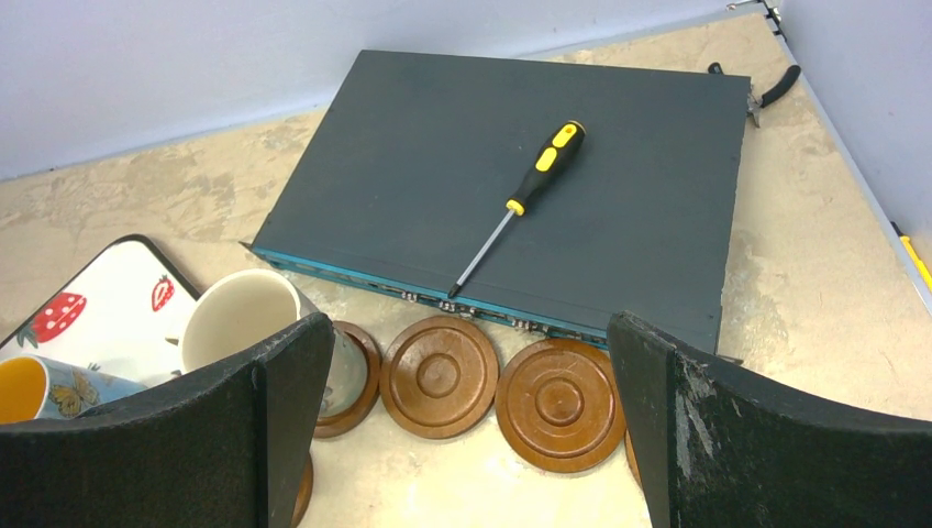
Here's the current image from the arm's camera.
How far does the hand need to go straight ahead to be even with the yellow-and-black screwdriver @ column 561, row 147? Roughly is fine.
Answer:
27 cm.
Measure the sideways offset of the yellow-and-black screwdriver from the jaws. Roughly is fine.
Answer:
Right by 8 cm.
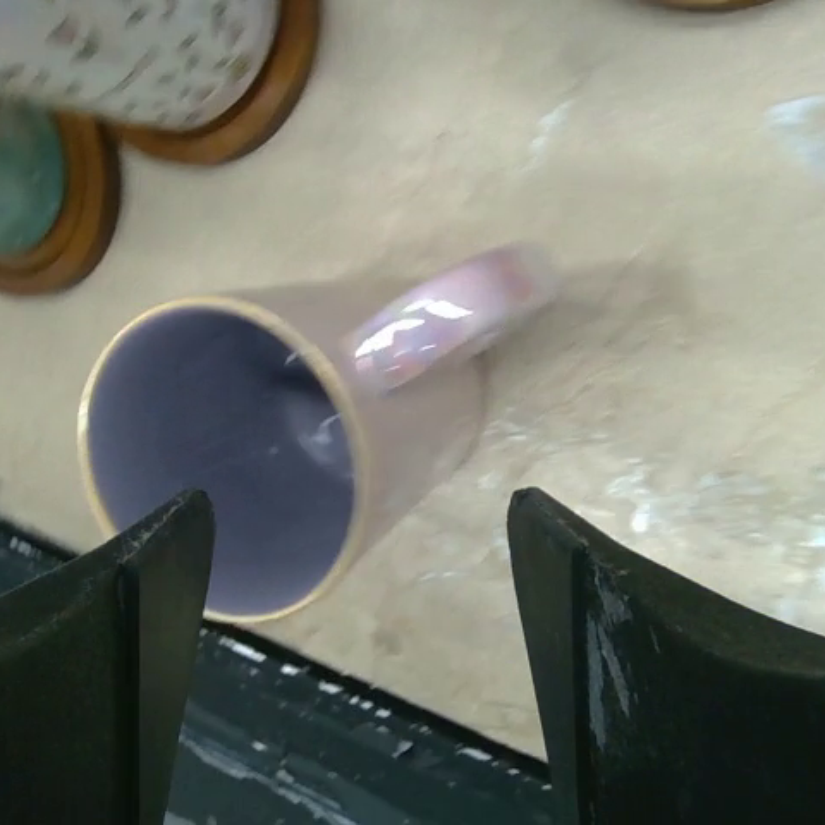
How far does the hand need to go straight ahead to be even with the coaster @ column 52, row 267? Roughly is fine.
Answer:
18 cm.
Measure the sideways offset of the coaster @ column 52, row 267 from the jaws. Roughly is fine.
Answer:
Left by 14 cm.
